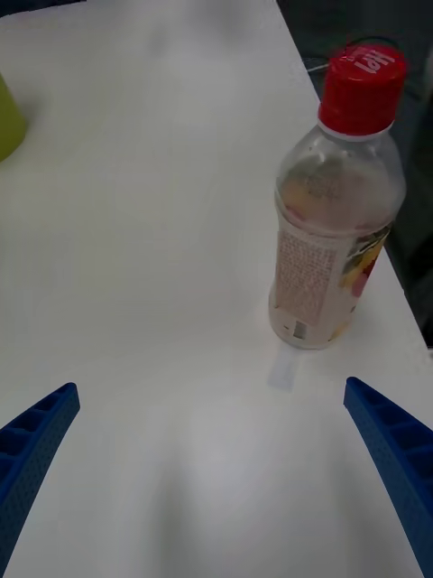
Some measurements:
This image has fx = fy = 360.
By my estimate, the spot at pixel (343, 479) is twenty-four centimetres from the camera.
Straight-line distance, the spot at pixel (382, 97) to the spot at pixel (408, 238): forty-four centimetres.
Relative to the camera, the spot at pixel (337, 279) sits at a depth of twenty-one centimetres.
Ranking the spot at pixel (327, 410) and the spot at pixel (122, 308) by depth, the farther comes out as the spot at pixel (122, 308).
Taking depth into account, the spot at pixel (262, 257) and the spot at pixel (343, 479) are twenty centimetres apart.
Comparing the spot at pixel (408, 238) and the spot at pixel (262, 257), the smaller distance from the camera belongs to the spot at pixel (262, 257).
Going straight from the spot at pixel (122, 308) to the spot at pixel (337, 279) covers twenty-one centimetres.
